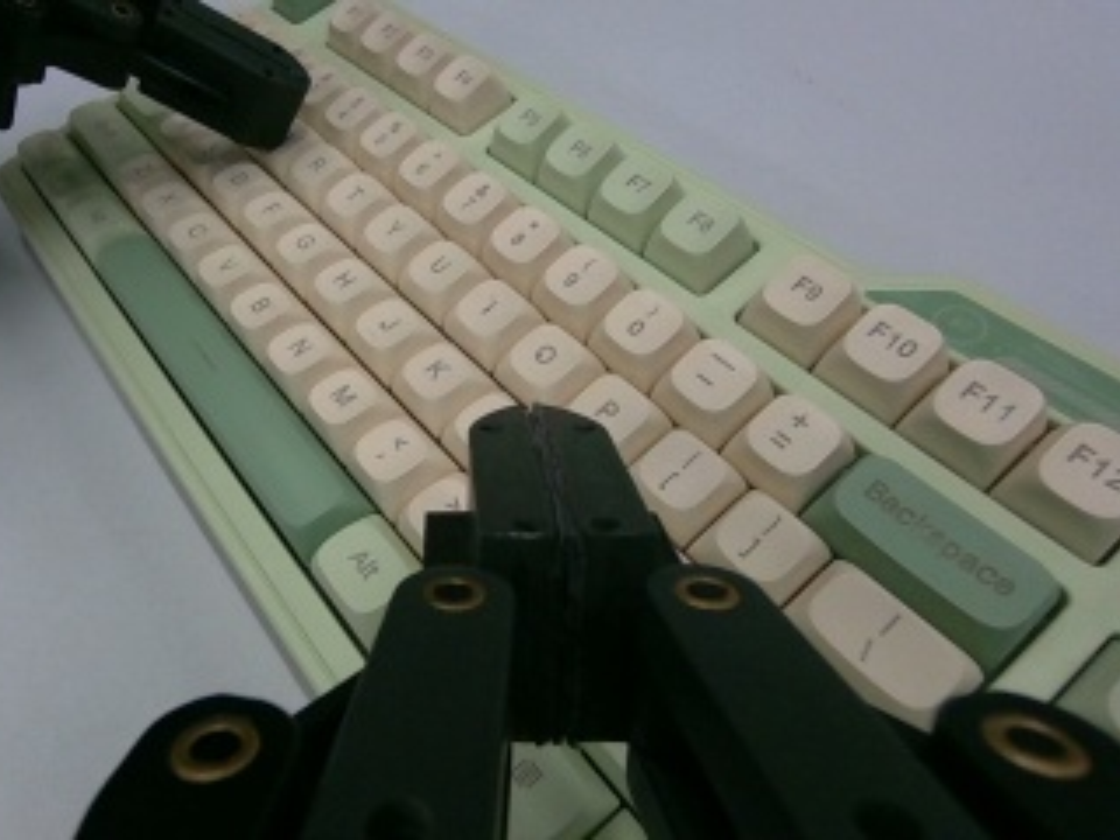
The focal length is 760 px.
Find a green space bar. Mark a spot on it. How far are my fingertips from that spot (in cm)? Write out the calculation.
Where the fingertips would meet: at (524, 464), depth ≈ 11.2 cm
Green space bar: at (302, 488), depth ≈ 15.6 cm
Ahead = object depth - fingertip depth = 15.6 - 11.2 = 4.4 cm
Right of the fingertips ≈ -4.2 cm
Down from the fingertips ≈ 0.8 cm
Total distance = sqrt(ahead^2 + right^2 + down^2) = sqrt(4.4^2 + (-4.2)^2 + 0.8^2) = 6.1 cm
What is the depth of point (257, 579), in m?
0.15
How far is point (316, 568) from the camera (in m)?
0.15
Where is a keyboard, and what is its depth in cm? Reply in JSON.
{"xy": [435, 267], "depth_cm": 18.1}
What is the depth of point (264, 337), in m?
0.18
